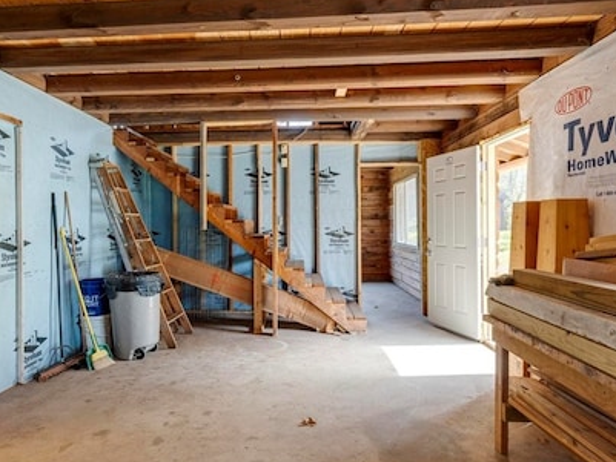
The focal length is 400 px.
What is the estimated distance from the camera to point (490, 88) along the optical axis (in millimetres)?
4077

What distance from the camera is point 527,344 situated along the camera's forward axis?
2097 mm

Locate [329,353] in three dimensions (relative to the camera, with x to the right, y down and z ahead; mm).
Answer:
(193, 1262, 4279)

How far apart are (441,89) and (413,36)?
1.31 metres

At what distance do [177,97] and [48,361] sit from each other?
287 centimetres

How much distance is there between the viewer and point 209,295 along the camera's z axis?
19.3ft

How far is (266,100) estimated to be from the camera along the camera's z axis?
421 cm

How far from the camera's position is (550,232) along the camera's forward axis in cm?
278

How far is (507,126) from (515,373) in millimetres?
2210

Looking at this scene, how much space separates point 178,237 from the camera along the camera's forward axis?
19.0ft

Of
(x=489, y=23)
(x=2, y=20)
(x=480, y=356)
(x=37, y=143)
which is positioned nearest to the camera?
(x=2, y=20)

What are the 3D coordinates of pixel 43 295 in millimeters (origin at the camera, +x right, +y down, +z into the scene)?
(-2444, 590, 3509)

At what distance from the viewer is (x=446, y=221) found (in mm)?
5174

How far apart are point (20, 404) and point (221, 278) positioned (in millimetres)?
2482

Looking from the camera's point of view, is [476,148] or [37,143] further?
[476,148]

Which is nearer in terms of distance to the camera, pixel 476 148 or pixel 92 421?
pixel 92 421

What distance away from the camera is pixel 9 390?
10.1 ft

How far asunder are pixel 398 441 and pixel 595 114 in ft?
7.84

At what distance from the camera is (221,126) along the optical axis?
557 centimetres

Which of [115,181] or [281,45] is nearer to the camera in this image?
[281,45]

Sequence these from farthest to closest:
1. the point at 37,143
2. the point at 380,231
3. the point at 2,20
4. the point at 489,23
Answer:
the point at 380,231
the point at 37,143
the point at 489,23
the point at 2,20

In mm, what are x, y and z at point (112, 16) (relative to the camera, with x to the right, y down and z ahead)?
(-1215, -1335, 2333)

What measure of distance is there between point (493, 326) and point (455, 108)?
118 inches
